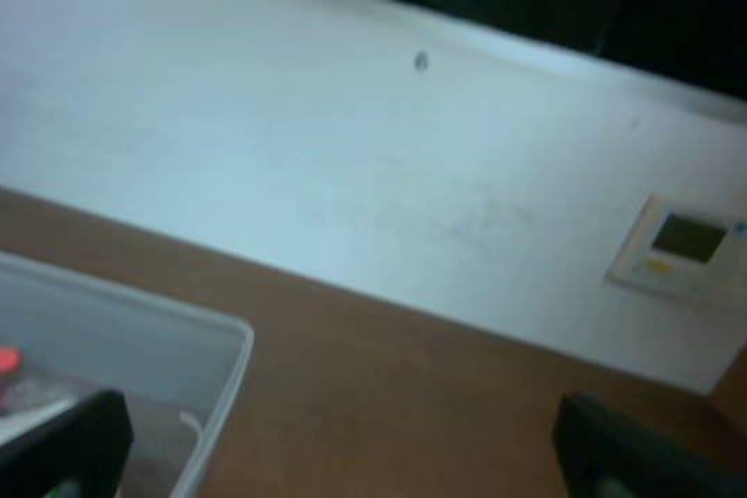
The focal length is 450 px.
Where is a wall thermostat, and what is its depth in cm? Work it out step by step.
Position in the image: (684, 242)
Edges: (628, 236), (731, 264)
Span in pixels = sqrt((731 - 628)**2 + (264 - 236)**2) = 107 px
Physical span ~ 14.0 cm
Depth = focal length * physical span / span in pixels = 450 * 14.0 / 107 = 58.9 cm
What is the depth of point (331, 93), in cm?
58.9
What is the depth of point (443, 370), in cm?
56.1
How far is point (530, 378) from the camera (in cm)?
59.5
